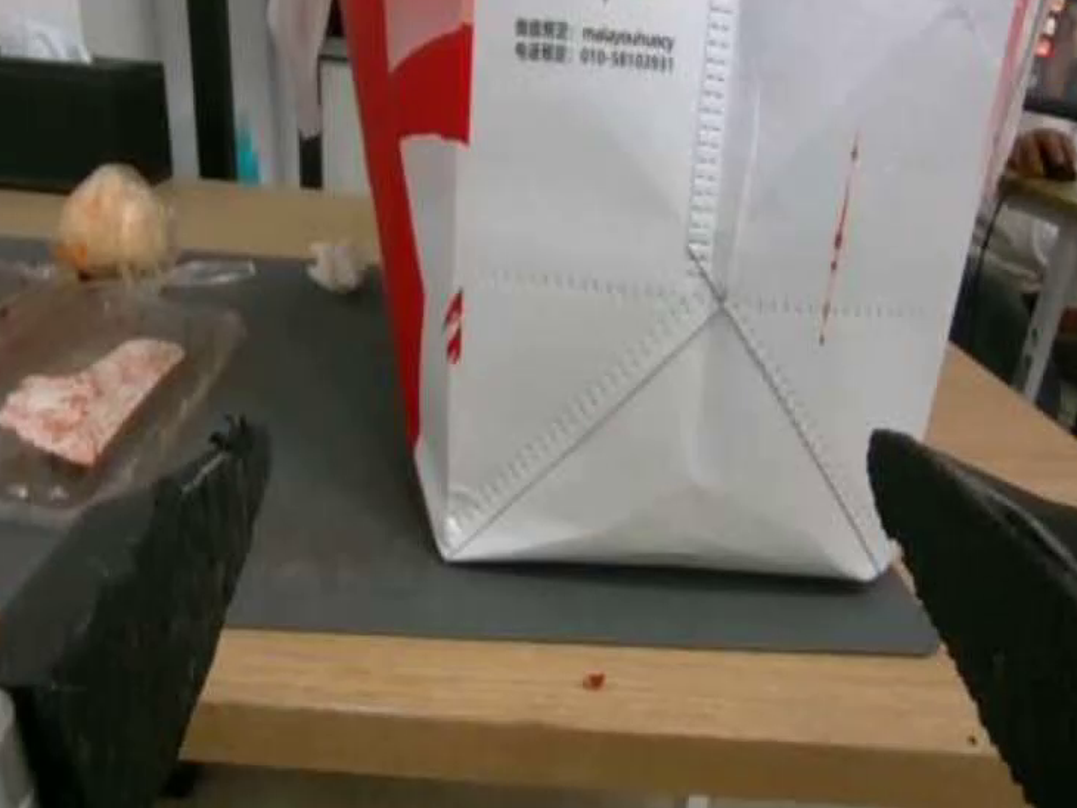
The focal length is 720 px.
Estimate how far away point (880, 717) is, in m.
0.274
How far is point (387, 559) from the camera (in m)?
0.312
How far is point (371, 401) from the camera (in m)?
0.423
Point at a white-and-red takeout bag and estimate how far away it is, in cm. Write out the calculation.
Pixel: (682, 149)
Edge pixels: (382, 247), (967, 247)
Apparent size = 967 − 382 = 585 px
Actual size ≈ 23.5 cm
Depth = focal length × actual size / apparent size = 720 × 23.5 / 585 = 28.9 cm
